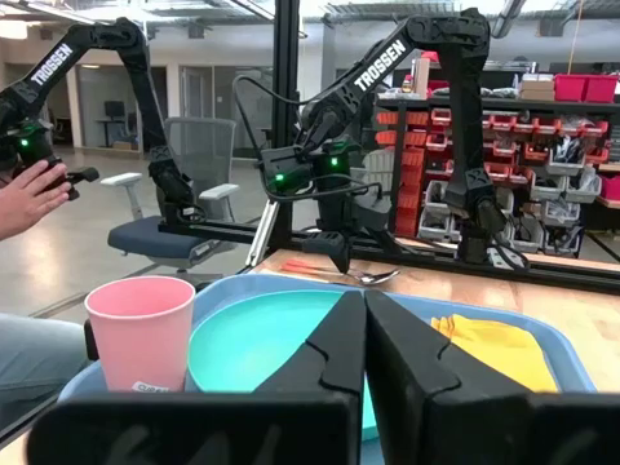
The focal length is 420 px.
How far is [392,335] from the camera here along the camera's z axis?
3.11 inches

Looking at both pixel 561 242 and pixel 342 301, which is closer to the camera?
pixel 342 301

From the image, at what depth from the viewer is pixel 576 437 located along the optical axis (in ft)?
0.12

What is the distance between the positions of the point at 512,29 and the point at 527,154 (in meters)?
2.78

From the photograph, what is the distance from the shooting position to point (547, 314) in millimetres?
568

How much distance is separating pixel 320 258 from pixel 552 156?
1.65m

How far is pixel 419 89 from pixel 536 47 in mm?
2361

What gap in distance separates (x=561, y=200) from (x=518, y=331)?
170.9 cm

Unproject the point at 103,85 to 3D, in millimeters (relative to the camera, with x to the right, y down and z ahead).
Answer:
(-2285, -1628, 4680)

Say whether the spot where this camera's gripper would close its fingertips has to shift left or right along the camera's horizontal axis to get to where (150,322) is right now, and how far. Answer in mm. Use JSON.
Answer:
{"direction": "left", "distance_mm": 128}

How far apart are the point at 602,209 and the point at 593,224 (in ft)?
0.27

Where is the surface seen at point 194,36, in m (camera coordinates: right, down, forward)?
(-1.288, -2.185, 4.694)

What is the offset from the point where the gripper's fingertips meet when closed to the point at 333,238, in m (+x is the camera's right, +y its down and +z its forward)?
(0.025, -0.010, 0.544)

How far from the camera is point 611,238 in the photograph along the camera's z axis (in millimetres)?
3309

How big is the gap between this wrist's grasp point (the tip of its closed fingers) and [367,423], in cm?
26.1

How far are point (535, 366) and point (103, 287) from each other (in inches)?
16.60

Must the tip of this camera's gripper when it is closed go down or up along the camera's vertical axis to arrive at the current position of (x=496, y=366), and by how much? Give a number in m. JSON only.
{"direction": "down", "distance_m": 0.120}

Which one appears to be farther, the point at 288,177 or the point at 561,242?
the point at 561,242

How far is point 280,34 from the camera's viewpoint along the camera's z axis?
70.9 centimetres

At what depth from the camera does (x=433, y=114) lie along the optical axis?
2.33 metres

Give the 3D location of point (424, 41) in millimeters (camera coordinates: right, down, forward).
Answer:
(168, -280, 610)

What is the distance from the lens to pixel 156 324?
0.31 meters

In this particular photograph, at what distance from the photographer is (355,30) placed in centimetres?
454.5

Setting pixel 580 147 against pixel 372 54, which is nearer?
pixel 372 54

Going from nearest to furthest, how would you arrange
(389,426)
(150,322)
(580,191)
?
(389,426)
(150,322)
(580,191)

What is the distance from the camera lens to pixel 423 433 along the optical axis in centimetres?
6.2

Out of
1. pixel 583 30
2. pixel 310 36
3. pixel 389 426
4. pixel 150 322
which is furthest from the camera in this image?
pixel 310 36
